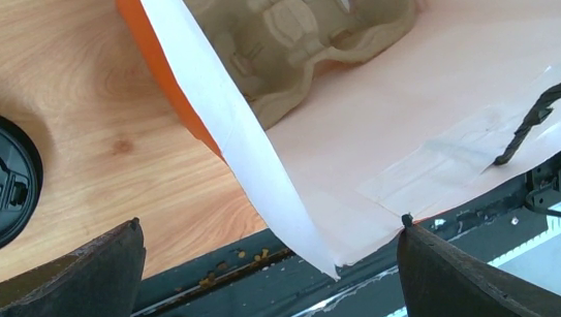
Prompt: Please compare pixel (353, 113) and pixel (225, 208) and say which is nearer to the camera.
Response: pixel (353, 113)

Prompt: Tell me how far into the scene pixel (417, 35) sits, measured from the camera. Answer in cm. Just the number.
Response: 34.3

Prompt: Depth estimate for pixel (299, 222), please. Answer in cm. Just the number.
Response: 13.9

Prompt: Between pixel (330, 81) and pixel (534, 262), what's closest to the camera?
Response: pixel (330, 81)

Prompt: Not the pixel distance, the real one: how far is pixel (330, 81) from pixel (417, 35)? Answer in cm. Just the number.
Response: 7.4

Prompt: What's the distance to pixel (546, 21) from the camera position? Answer in cm. Just the number.
Response: 26.8

